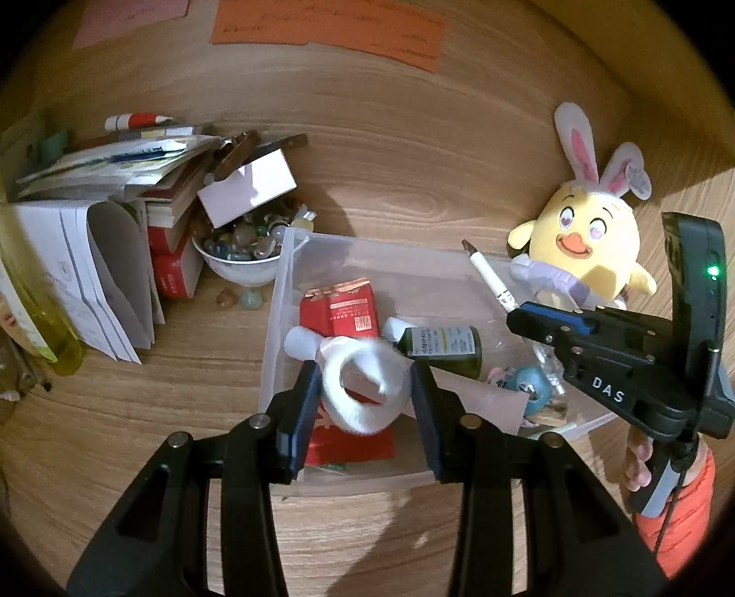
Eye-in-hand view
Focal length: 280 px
Operator: depth of pixel [152, 422]
Use cm. No need to be exact. Format: JSON
Robot: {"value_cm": 14}
Operator: From pixel [162, 203], how far is pixel [279, 421]? Use cm. No need to be exact. Format: JSON
Robot: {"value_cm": 16}
Operator: How far is pixel [450, 361] from pixel [243, 430]? Use cm. No need to be exact. Format: JSON
Robot: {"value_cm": 14}
Operator: Is it the case that pixel [271, 429] lies farther from the camera than pixel [467, 339]? Format: JSON
Robot: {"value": false}
